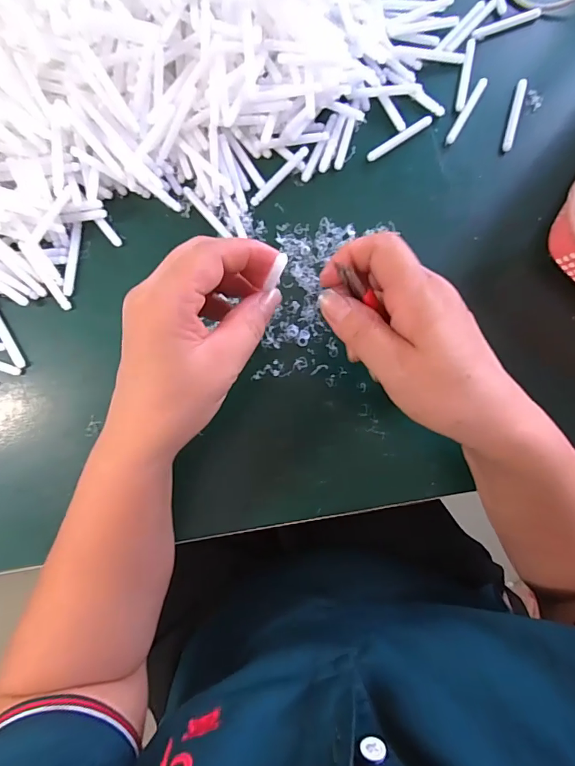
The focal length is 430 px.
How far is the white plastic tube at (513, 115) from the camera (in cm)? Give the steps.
Opposite edges: (523, 78), (504, 153)
Real size ≈ 6.2 cm
Size in pixels = √((523 - 504)² + (153 - 78)²) = 77 px
Distance from the camera = focal length × real size / size in pixels = 430 × 6.2 / 77 = 34.6 cm
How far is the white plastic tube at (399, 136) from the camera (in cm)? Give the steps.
Opposite edges: (367, 160), (432, 118)
Real size ≈ 6.2 cm
Size in pixels = √((432 - 367)² + (160 - 118)²) = 77 px
Distance from the camera = focal length × real size / size in pixels = 430 × 6.2 / 77 = 34.6 cm
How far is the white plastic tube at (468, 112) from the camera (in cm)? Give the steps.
Opposite edges: (485, 78), (446, 146)
Real size ≈ 6.3 cm
Size in pixels = √((485 - 446)² + (146 - 78)²) = 78 px
Distance from the camera = focal length × real size / size in pixels = 430 × 6.3 / 78 = 34.7 cm
